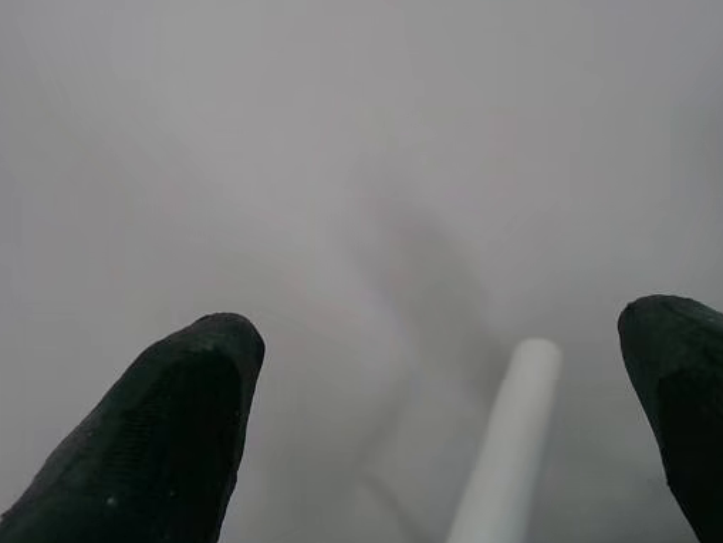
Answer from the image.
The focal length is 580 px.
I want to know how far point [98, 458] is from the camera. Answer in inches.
The depth is 2.5 inches.
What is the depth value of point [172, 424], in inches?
The camera is 2.7 inches from point [172, 424].
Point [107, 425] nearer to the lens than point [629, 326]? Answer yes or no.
Yes.
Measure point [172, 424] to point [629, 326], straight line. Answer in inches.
About 2.8 inches, straight-line.
